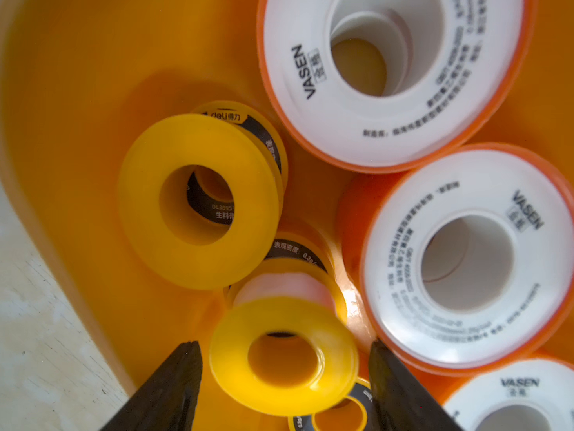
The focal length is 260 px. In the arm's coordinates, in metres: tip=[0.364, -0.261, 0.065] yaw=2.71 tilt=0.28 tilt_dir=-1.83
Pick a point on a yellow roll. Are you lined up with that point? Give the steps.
Yellow roll: at (282, 320)
Going straight down, the gripper lands at: (278, 360)
Error right in the picture ≈ 0.001 m
Error up in the picture ≈ 0.018 m
Picture right, in the arm's axes = (cos(yaw), sin(yaw)) = (cos(2.71), sin(2.71)) = (-0.908, 0.418)
Picture up, in the arm's axes = (-sin(yaw), cos(yaw)) = (-0.418, -0.908)
Move = error right × picture right + error up × picture up = 0.001 × (-0.908, 0.418) + 0.018 × (-0.418, -0.908) = (-0.008, -0.016) m
New position = tip + move = (0.364, -0.261) + (-0.008, -0.016) = (0.356, -0.277) m
Length of the move = √((-0.008)² + (-0.016)²) = 0.018 m
Lined up (within 0.02 m)? 0.018 < 0.02, so yes
